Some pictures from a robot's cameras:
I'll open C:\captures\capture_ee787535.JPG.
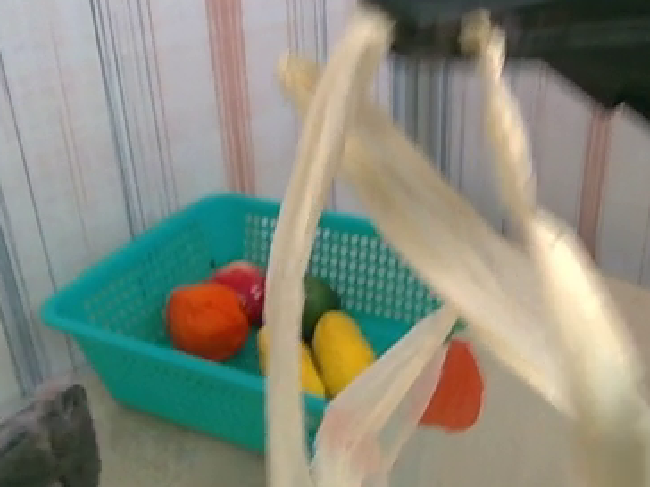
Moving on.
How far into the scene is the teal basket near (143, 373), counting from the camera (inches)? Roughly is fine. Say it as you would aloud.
Twenty-two inches.
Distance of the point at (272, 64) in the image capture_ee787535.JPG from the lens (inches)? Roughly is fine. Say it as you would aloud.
Thirty-one inches.
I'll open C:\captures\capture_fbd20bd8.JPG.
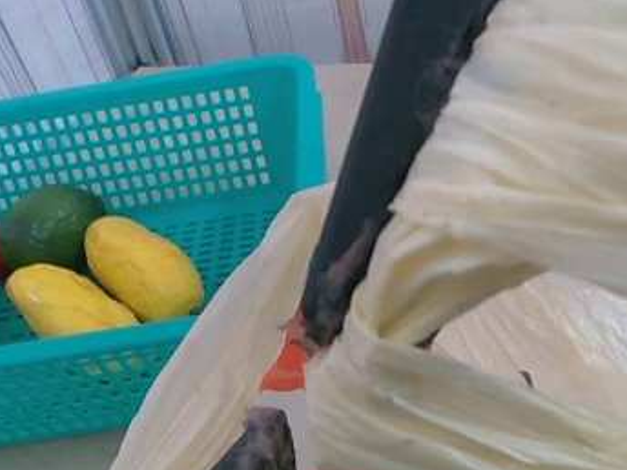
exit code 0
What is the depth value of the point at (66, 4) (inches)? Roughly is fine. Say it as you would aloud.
Twenty-nine inches.
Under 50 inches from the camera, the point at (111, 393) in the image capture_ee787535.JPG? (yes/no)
Yes.
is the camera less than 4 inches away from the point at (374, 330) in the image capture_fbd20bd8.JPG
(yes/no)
Yes.
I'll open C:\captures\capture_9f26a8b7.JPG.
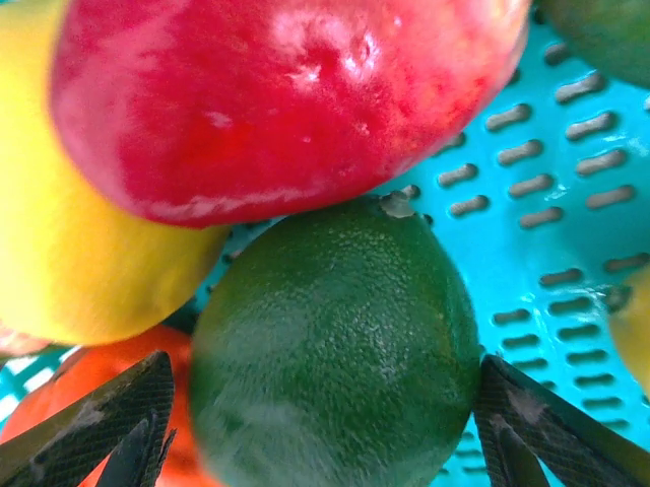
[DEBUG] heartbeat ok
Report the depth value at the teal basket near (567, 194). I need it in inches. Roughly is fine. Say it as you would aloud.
Four inches.
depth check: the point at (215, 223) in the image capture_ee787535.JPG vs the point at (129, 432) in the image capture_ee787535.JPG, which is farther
The point at (215, 223) in the image capture_ee787535.JPG.
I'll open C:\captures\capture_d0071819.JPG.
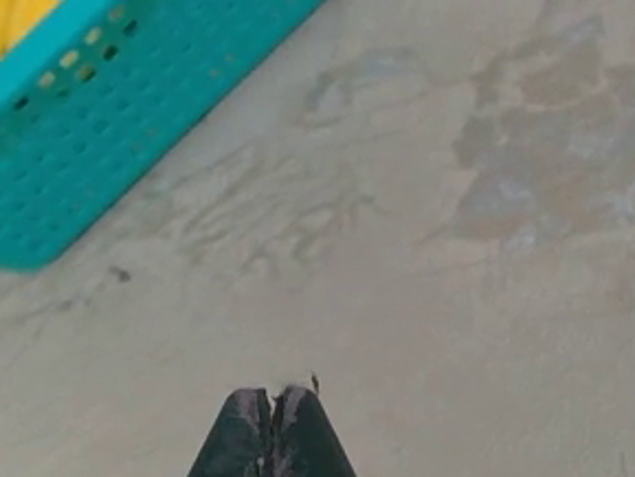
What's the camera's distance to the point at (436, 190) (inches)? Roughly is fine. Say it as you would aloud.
Twelve inches.
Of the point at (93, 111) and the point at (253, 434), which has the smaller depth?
The point at (253, 434).
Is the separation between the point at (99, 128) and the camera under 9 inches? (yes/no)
No.
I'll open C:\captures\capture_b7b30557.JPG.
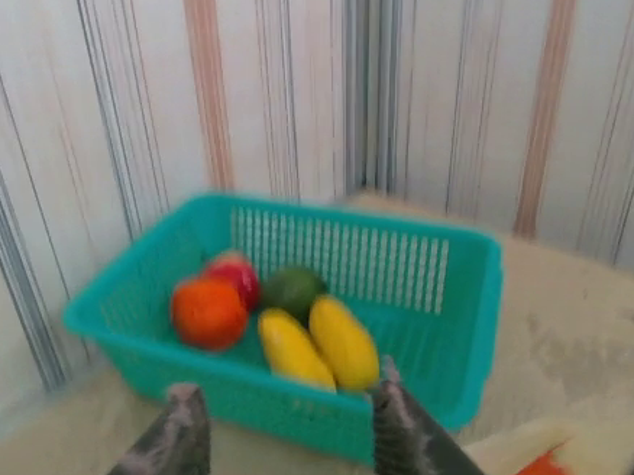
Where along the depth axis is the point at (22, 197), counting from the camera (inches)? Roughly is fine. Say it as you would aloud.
Nineteen inches.
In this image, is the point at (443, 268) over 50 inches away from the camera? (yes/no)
No.
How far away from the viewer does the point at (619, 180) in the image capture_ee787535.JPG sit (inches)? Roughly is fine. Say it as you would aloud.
Thirty-one inches.
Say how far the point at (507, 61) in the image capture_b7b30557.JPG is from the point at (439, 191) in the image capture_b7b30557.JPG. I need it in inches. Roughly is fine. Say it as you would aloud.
Nine inches.
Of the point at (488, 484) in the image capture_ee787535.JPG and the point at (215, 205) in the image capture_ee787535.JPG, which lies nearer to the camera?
The point at (488, 484) in the image capture_ee787535.JPG.
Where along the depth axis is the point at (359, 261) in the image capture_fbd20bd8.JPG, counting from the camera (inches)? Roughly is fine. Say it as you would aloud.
Three inches.
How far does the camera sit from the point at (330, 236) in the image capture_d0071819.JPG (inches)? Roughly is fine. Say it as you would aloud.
Twelve inches.
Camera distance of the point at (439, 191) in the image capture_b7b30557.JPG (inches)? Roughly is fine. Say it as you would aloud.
Thirty-five inches.
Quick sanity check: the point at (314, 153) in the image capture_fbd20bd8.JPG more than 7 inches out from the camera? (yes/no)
Yes.
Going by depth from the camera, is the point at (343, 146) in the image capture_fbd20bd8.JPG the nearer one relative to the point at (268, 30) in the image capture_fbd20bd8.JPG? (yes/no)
Yes.
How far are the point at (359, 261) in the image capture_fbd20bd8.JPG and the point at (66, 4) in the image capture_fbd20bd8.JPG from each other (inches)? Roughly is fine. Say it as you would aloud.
Thirty inches.
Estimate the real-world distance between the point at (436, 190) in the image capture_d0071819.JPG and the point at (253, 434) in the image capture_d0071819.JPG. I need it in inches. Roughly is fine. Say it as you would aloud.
Nine inches.
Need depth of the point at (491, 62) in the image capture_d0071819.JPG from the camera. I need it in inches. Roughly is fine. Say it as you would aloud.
Twelve inches.
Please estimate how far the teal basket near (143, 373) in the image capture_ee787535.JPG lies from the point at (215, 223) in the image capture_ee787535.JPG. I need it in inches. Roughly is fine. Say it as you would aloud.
Nine inches.
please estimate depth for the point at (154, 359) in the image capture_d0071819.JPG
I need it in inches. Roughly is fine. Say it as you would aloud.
Twelve inches.
